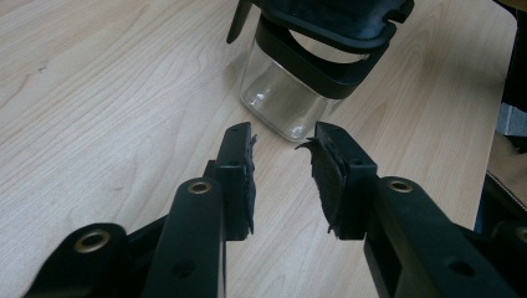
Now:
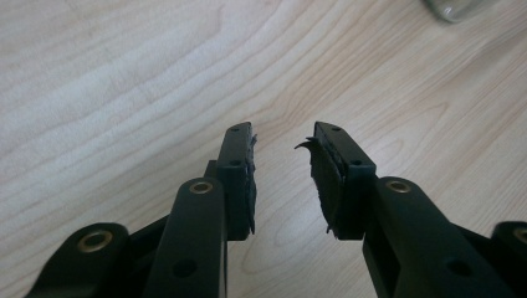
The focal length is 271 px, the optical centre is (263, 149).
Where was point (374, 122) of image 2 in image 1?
[251, 267]
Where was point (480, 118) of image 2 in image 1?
hidden
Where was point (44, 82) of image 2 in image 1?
out of view
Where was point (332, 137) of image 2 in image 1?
on the gripper
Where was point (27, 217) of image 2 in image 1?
out of view
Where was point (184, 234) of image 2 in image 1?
on the gripper
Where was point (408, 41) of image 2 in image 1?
[266, 172]
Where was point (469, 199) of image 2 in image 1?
out of view
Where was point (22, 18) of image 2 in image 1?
out of view
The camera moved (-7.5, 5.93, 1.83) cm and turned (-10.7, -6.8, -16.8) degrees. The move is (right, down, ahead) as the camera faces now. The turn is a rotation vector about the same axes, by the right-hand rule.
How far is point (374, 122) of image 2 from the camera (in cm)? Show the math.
Same point in image 1: (251, 267)
Lens distortion: small
With the camera's turn undone = (251, 267) rotated by (10.7, 6.8, 16.8) degrees = (258, 208)
Shift in x = 258 - 374 = -116 px
Pixels from centre = 258 - 263 = -5 px
Depth = (focal length * move right - pixels from centre * move ahead) / shift = (271 * (-7.5) - (-5) * 1.83) / (-116) = (-2032.5 - (-9.15)) / (-116) = -2023.35 / (-116) = 17.4 cm
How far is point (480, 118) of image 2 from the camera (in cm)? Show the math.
Same point in image 1: hidden, so can't triangulate
Depth by eye: about 19.3 cm
